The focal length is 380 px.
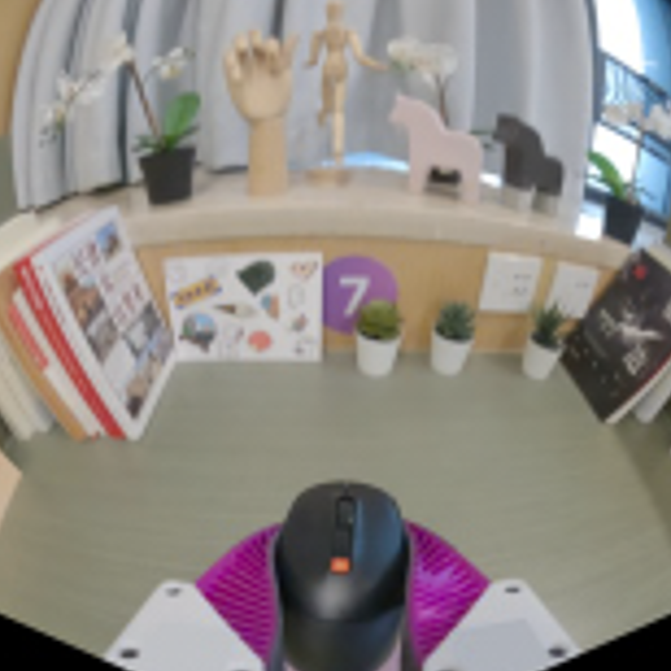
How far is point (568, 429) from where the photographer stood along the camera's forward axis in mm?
433

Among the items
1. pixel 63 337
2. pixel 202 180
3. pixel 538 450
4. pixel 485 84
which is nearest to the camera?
pixel 63 337

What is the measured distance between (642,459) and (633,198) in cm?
42.0

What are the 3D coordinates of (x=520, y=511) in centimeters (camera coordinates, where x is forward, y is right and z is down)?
(33.3, 19.5, 17.9)

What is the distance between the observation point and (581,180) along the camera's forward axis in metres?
0.737

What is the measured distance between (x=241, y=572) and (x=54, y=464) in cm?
41.5

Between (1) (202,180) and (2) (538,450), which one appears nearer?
(2) (538,450)

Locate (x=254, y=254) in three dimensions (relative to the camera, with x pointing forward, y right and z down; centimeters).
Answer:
(47.6, -10.3, -10.5)

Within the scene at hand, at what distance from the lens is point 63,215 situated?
22.21 inches

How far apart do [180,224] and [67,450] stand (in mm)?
322

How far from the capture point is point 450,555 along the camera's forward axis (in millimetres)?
108

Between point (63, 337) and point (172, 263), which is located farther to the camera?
point (172, 263)

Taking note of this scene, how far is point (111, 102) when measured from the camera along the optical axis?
0.530 m

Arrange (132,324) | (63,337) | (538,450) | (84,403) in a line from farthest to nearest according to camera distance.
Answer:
(132,324), (538,450), (84,403), (63,337)

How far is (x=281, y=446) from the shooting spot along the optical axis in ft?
1.335

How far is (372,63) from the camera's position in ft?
1.474

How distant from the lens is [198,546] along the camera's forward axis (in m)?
0.296

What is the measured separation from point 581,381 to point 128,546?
25.22 inches

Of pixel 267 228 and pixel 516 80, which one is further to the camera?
pixel 516 80

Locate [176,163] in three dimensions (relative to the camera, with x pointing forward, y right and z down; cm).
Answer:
(45.4, -21.6, -24.2)

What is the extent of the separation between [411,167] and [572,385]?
412 millimetres

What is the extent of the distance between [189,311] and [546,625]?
51.8 cm

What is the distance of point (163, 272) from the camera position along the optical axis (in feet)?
1.563
